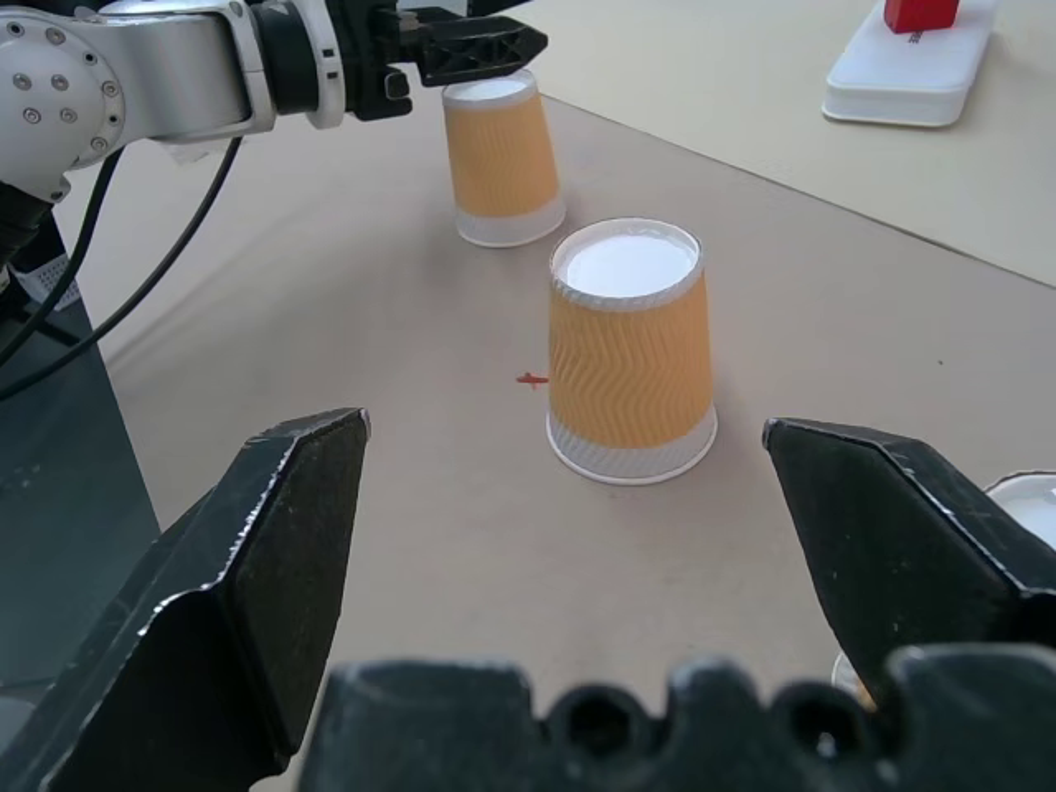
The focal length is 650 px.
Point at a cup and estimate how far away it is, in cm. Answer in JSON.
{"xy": [632, 419], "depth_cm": 23.7}
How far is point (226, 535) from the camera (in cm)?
6.1
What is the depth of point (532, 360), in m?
0.31
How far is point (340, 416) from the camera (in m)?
0.09
